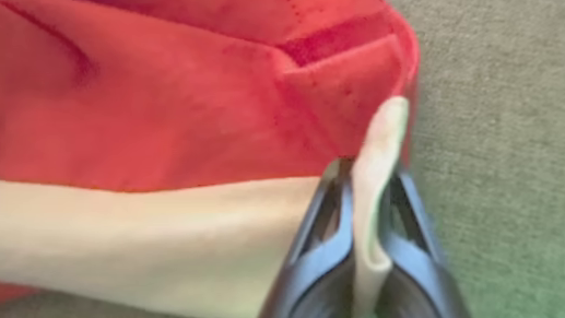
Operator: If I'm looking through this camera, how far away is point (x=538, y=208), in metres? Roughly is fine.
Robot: 0.11 m.
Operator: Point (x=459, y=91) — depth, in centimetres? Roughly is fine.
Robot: 13 cm.
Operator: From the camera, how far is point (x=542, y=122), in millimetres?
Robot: 118 mm.
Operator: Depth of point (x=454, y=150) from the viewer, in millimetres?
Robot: 119 mm.
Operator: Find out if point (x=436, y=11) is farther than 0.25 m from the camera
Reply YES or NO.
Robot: NO.
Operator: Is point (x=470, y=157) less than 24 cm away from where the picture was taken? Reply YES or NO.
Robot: YES.
